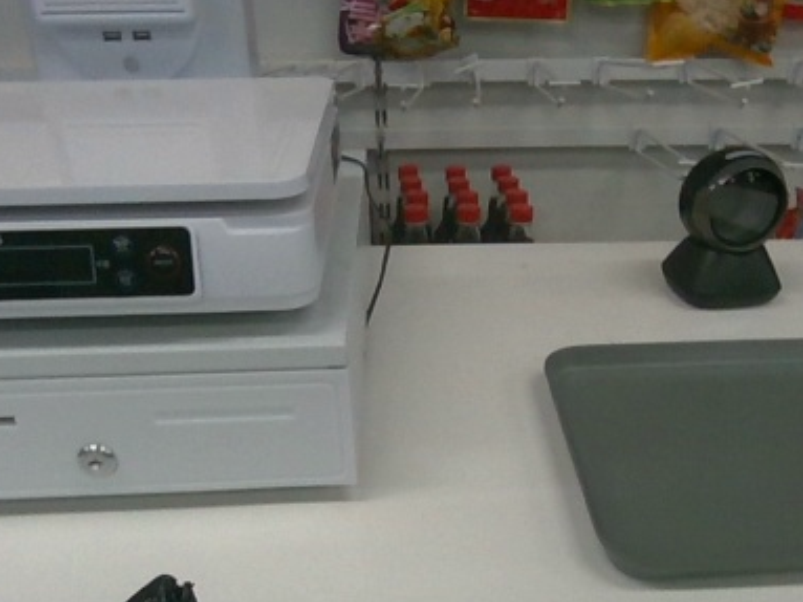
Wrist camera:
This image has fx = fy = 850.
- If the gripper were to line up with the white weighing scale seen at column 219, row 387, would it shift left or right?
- Left
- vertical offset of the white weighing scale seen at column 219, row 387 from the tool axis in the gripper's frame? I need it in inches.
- Down by 6.4 in
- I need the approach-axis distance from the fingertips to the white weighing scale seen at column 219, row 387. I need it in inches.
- Approx. 13.2 in
